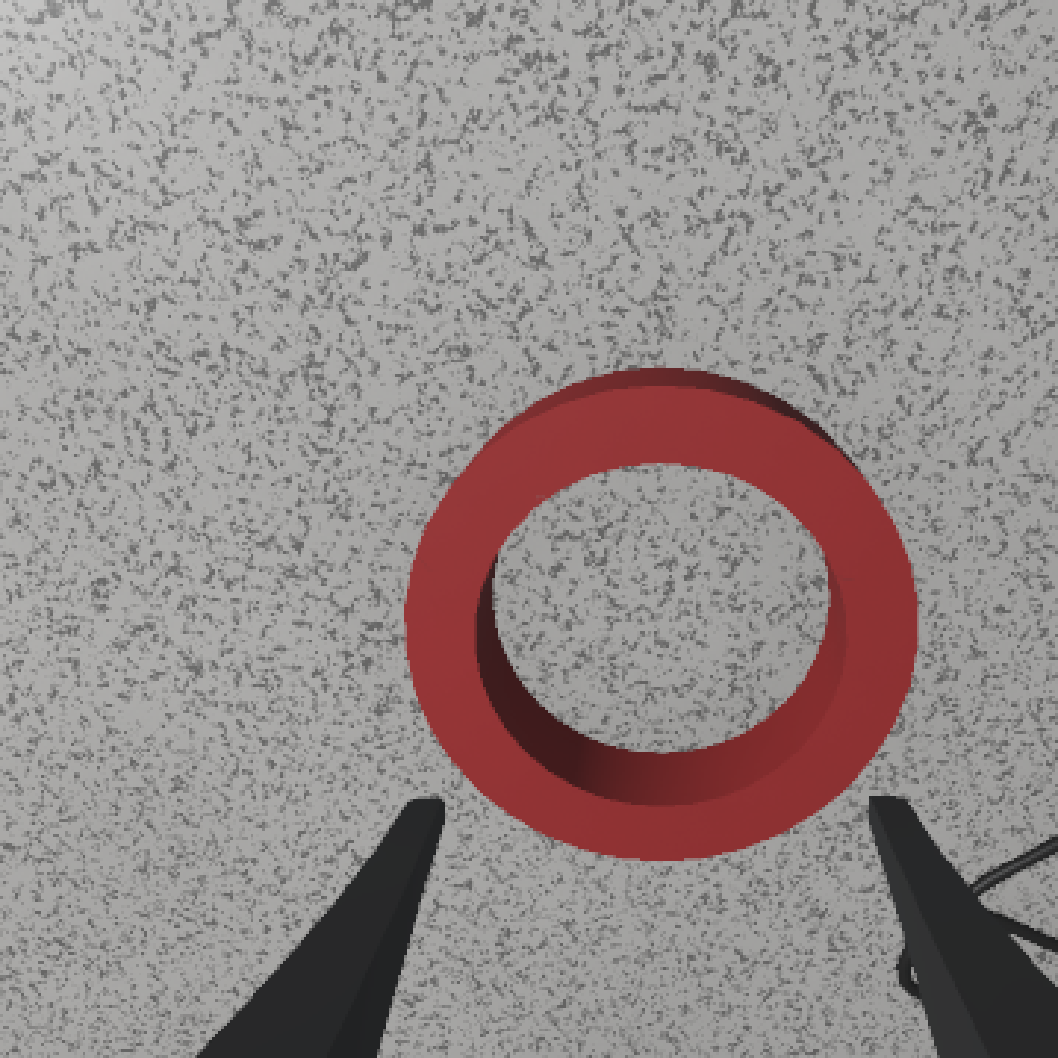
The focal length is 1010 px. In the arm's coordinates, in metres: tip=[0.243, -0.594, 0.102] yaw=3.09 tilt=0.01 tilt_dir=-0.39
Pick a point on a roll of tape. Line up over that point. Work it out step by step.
Roll of tape: pixel (661, 785)
Going straight down, the gripper lands at: (659, 638)
Gap right in the image ~ 0.001 m
Gap up in the image ~ -0.030 m
Image right, in the arm's axes = (cos(yaw), sin(yaw)) = (cos(3.09), sin(3.09)) = (-0.999, 0.052)
Image up, in the arm's axes = (-sin(yaw), cos(yaw)) = (-0.052, -0.999)
Move = gap right * image right + gap up * image up = 0.001 * (-0.999, 0.052) + (-0.030) * (-0.052, -0.999) = (0.001, 0.030) m
Goal = tip + move = (0.243, -0.594) + (0.001, 0.030) = (0.244, -0.564) m
Distance to move = sqrt(0.001**2 + 0.030**2) = 0.030 m
Lined up to begin with (within 0.02 m)? 0.030 >= 0.02, so no
